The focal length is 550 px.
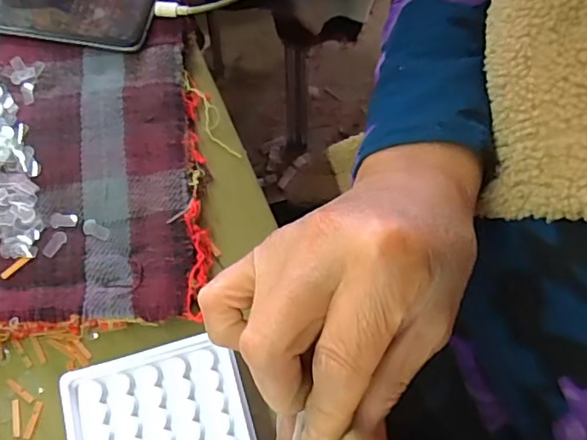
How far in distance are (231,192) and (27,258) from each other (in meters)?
0.132

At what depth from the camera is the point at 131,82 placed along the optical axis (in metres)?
0.370

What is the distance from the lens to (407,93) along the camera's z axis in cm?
28.4

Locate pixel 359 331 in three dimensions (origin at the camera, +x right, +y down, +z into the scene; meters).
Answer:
(0.020, 0.037, 0.178)

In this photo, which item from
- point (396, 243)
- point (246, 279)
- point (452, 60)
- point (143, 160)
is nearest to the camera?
point (396, 243)

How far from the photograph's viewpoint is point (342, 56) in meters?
1.293

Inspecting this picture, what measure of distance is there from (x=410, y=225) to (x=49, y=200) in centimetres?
24.1

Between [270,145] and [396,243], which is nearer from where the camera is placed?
[396,243]

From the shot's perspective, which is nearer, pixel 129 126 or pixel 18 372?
pixel 18 372

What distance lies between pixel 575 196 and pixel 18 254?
293 mm

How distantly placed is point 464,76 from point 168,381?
0.215m

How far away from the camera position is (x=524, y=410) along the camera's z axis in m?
0.322

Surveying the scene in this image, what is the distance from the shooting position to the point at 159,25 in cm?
38.3

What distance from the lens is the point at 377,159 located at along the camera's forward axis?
10.34 inches

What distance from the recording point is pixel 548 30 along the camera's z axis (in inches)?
9.79

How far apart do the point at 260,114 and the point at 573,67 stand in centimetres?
105.0

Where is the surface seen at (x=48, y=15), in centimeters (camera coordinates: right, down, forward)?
(-17.6, -14.3, 38.3)

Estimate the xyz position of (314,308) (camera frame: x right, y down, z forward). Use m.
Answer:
(0.006, 0.030, 0.186)

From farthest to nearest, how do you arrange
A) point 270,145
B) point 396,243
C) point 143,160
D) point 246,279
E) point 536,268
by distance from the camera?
1. point 270,145
2. point 143,160
3. point 536,268
4. point 246,279
5. point 396,243

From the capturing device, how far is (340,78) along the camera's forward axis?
1.324 meters

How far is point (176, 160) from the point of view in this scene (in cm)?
34.5

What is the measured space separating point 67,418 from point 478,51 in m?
0.286

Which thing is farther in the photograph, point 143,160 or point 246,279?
point 143,160
